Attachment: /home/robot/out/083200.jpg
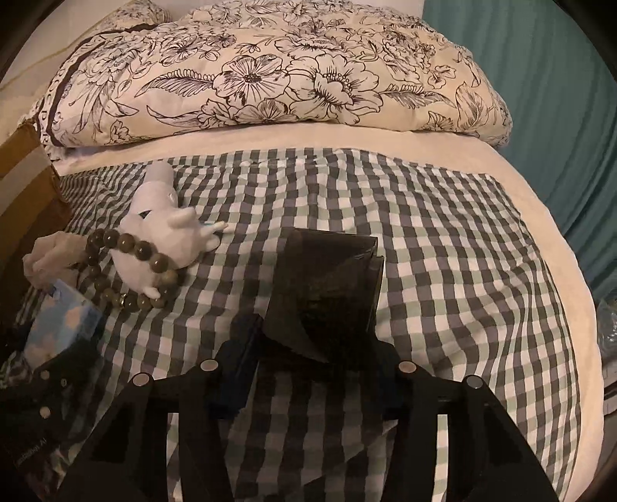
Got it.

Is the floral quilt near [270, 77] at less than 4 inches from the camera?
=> No
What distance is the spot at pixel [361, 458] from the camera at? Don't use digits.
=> Three inches
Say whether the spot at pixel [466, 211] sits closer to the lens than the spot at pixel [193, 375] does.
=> No
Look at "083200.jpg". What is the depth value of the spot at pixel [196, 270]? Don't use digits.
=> Six inches
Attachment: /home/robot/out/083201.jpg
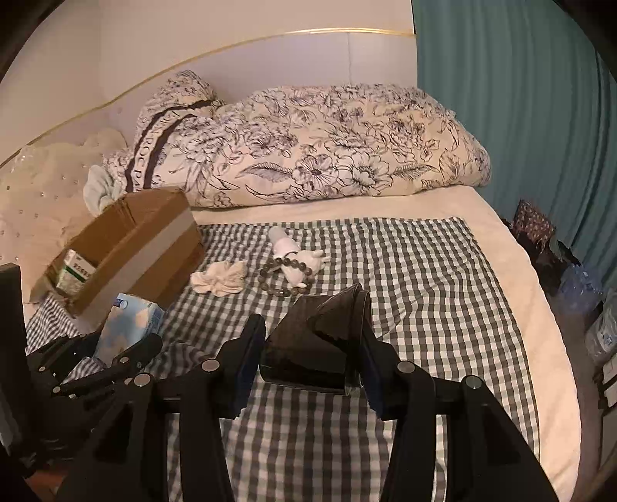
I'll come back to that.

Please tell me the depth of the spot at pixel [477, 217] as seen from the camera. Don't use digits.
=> Seventeen inches
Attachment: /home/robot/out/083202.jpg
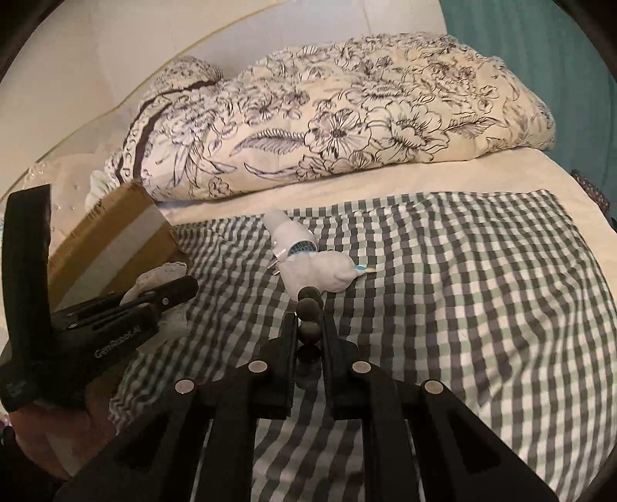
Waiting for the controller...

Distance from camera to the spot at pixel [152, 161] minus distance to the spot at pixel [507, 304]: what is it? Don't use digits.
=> Ten inches
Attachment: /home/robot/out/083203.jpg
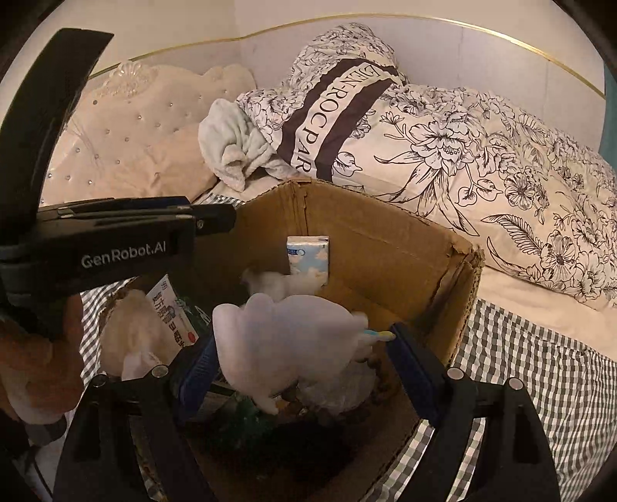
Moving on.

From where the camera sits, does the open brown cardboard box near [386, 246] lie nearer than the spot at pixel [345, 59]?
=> Yes
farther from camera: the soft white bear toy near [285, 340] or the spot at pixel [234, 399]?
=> The spot at pixel [234, 399]
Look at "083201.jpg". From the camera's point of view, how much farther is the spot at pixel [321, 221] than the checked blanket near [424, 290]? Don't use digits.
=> Six inches
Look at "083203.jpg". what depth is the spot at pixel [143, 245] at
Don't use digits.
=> Three inches
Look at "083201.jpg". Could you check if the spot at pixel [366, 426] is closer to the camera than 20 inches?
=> Yes
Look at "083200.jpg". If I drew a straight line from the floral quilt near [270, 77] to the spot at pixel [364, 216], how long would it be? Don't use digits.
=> Nine inches
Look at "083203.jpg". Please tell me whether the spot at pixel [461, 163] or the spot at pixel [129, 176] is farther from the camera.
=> The spot at pixel [129, 176]
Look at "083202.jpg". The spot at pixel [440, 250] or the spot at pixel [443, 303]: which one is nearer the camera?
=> The spot at pixel [443, 303]
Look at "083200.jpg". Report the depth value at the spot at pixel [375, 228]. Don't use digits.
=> Six inches
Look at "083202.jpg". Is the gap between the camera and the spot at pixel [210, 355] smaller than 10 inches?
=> Yes
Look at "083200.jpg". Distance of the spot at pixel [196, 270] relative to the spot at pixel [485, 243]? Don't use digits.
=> Nine inches
